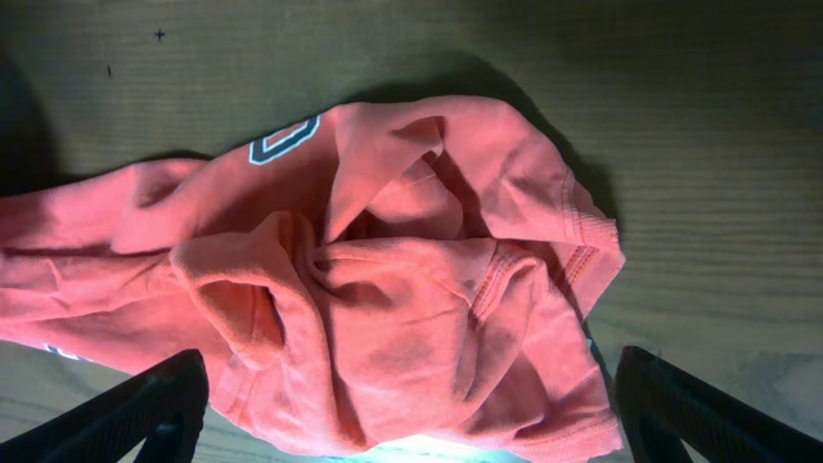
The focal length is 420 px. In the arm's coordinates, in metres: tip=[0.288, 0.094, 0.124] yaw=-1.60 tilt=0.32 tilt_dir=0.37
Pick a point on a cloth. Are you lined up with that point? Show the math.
Cloth: pixel (376, 259)
Spot straight below the gripper: (433, 284)
Gap right in the picture: about -0.024 m
Gap up in the picture: about 0.010 m
Picture right, in the arm's axes = (cos(yaw), sin(yaw)) = (cos(-1.60), sin(-1.60)) = (-0.029, -1.000)
Picture up, in the arm's axes = (-sin(yaw), cos(yaw)) = (1.000, -0.029)
Move = gap right * picture right + gap up * picture up = -0.024 * (-0.029, -1.000) + 0.010 * (1.000, -0.029) = (0.011, 0.024) m
New position = tip + move = (0.288, 0.094) + (0.011, 0.024) = (0.299, 0.118) m
Distance to move = sqrt(0.011^2 + 0.024^2) = 0.026 m
Lined up (within 0.02 m)? 0.026 >= 0.02, so no
